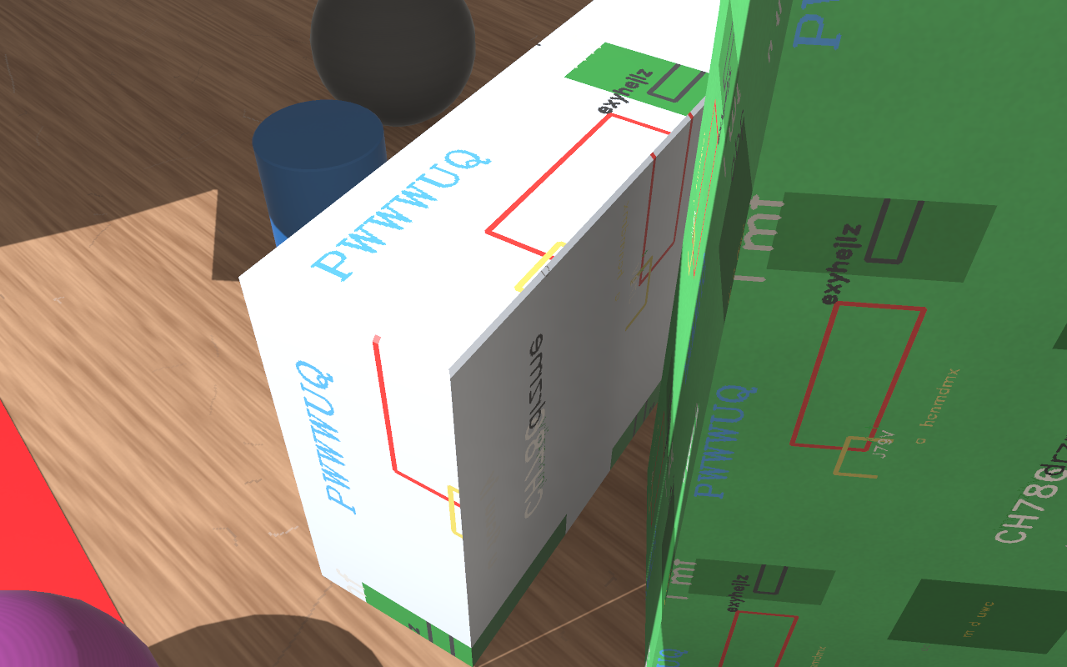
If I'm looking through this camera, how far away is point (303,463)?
The camera is 7.0 inches from point (303,463).
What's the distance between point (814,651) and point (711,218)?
About 3.3 inches.
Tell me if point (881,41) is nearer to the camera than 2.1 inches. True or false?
False
